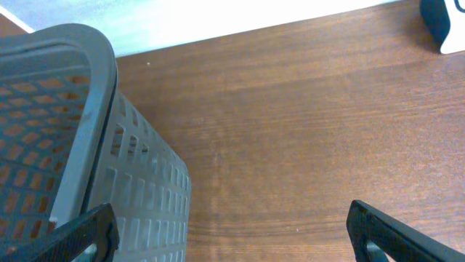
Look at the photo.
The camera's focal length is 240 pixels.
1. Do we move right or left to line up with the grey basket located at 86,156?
Hmm, left.
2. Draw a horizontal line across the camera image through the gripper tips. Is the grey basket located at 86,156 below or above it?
In the camera image, the grey basket located at 86,156 is above the gripper tips.
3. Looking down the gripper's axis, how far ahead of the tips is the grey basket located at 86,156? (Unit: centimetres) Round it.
Roughly 5 centimetres ahead of the tips.
